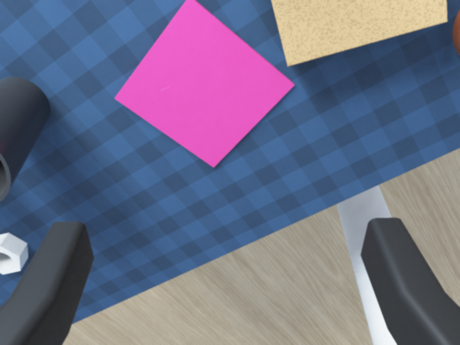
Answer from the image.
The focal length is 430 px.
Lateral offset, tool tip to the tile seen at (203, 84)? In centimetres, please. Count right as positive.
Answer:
-1.8
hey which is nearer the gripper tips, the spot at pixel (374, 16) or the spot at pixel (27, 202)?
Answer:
spot at pixel (374, 16)
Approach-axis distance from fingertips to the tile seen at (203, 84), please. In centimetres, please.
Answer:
24.4
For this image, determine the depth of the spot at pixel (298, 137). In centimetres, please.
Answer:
39.0
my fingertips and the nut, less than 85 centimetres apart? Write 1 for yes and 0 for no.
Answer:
1
